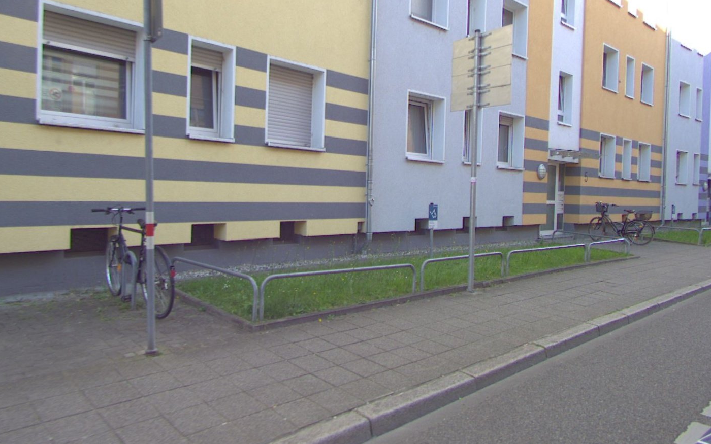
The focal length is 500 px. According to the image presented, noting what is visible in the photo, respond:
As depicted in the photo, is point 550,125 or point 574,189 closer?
point 550,125

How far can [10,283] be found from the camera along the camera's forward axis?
17.7 feet

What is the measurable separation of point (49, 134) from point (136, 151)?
1.04 m

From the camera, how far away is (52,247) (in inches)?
218

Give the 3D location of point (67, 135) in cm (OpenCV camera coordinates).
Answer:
(-338, -97, 559)

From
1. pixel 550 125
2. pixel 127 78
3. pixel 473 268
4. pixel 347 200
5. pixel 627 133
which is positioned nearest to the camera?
pixel 127 78

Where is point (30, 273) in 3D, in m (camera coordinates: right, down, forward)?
(-3.76, 0.58, 5.54)

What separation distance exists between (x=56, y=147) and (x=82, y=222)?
889 mm

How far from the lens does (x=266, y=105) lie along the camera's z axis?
764 cm

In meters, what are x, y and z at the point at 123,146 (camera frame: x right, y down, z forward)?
(-2.93, -0.91, 6.08)

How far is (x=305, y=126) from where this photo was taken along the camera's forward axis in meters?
8.63

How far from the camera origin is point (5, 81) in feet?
16.6

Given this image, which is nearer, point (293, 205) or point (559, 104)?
point (293, 205)

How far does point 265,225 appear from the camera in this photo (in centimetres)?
781

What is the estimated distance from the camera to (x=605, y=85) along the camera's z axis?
54.3 feet

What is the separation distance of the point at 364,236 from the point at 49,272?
555 centimetres

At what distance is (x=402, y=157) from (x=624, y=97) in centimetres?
1134

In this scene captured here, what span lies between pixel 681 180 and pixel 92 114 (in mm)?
22806

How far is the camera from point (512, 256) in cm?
986

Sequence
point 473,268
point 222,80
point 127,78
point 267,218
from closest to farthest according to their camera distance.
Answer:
point 127,78 < point 222,80 < point 267,218 < point 473,268

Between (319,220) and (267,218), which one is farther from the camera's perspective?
(319,220)

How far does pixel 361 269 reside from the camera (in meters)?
7.58

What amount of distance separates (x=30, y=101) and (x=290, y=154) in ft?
12.6
